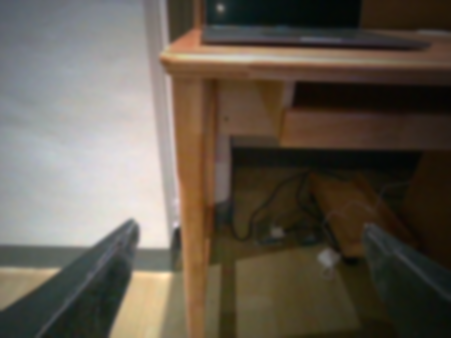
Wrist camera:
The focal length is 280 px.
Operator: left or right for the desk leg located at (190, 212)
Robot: left
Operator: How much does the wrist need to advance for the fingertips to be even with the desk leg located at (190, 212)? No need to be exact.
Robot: 11 in
